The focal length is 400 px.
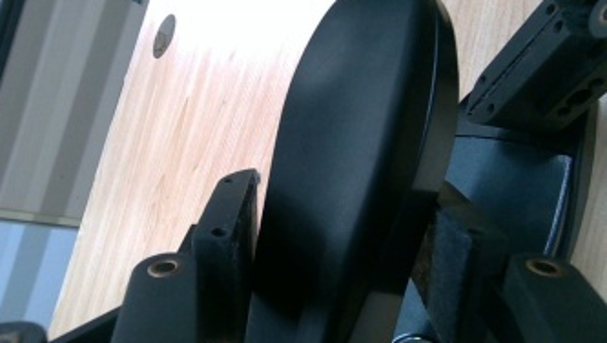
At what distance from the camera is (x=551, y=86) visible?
106 millimetres

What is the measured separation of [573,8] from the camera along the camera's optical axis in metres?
0.100

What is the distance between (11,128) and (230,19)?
1.223 meters

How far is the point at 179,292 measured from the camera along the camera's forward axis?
0.201ft

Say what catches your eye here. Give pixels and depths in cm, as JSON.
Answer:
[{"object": "black case", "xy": [358, 168], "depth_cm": 6.8}]

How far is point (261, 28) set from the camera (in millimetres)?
287

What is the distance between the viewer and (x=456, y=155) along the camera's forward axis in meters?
0.148

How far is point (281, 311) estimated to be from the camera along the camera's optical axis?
77 millimetres

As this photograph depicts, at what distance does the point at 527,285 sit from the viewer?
6.2 cm

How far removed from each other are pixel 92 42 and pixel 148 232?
4.093 feet

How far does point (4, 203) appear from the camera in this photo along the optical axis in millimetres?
1207

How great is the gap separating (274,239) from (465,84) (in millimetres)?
125

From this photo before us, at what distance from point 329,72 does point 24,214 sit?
4.913 ft

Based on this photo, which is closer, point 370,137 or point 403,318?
point 370,137

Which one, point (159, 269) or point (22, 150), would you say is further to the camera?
point (22, 150)

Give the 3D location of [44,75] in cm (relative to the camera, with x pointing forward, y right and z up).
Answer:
(124.5, -83.8, 31.0)

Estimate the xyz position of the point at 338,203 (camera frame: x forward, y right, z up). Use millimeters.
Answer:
(70, 6, -6)

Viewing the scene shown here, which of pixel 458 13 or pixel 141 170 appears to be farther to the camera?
pixel 141 170
